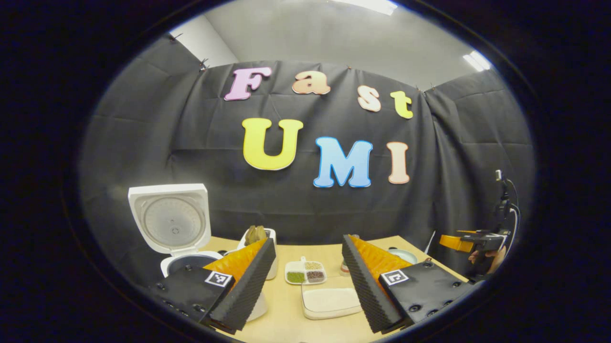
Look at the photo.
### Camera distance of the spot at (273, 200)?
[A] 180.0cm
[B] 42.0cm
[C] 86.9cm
[C]

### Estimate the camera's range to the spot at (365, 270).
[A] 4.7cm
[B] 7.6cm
[B]

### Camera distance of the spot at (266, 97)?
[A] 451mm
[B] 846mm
[B]

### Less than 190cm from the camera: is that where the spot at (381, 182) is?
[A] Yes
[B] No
[A]

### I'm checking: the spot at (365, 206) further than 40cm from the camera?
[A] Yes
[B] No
[A]

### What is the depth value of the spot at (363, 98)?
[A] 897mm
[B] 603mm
[A]

